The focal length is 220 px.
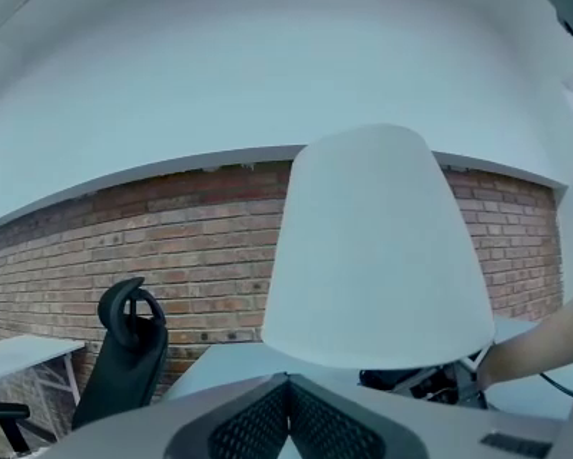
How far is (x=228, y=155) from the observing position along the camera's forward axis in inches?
30.49

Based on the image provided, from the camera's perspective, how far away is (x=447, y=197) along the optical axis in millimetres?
148

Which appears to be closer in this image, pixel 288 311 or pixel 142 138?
pixel 288 311

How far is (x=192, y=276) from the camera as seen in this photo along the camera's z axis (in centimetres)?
79.3

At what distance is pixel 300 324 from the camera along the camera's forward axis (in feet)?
0.437

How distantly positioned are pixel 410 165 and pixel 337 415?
16.4cm

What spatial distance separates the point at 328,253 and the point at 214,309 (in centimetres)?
75.5

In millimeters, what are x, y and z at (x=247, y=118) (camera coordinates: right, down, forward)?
(-143, -415, 771)

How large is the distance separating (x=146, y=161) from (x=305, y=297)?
86.7cm

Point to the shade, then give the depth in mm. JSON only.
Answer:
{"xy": [374, 254], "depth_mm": 126}

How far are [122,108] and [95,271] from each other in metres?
0.752

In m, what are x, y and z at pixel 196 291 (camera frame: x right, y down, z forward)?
(-0.351, 0.236, 0.781)

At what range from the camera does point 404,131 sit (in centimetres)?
16.3

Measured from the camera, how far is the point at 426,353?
96 mm

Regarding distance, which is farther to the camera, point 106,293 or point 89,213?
point 89,213

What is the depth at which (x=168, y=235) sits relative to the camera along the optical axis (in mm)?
825

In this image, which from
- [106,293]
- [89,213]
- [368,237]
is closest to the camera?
[368,237]

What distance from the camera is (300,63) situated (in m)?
0.833
